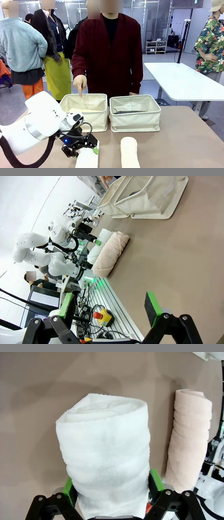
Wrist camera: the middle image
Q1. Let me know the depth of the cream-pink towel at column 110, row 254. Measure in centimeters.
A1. 53.6

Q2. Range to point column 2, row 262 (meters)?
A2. 3.447

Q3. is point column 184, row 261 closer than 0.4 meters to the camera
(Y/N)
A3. Y

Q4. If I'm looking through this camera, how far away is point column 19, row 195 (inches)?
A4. 142.8

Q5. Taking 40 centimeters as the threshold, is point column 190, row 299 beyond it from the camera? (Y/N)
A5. N

